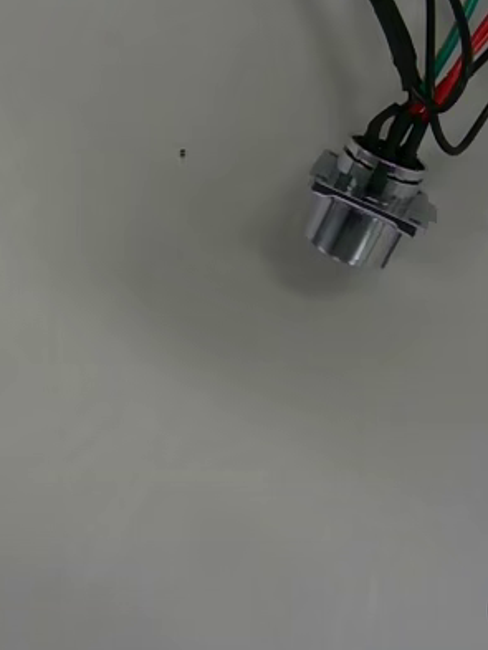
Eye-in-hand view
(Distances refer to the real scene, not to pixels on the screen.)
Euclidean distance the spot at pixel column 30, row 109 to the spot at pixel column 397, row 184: 130 millimeters
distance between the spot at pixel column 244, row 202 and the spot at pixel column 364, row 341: 57 millimeters
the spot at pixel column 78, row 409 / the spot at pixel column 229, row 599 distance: 77 millimeters
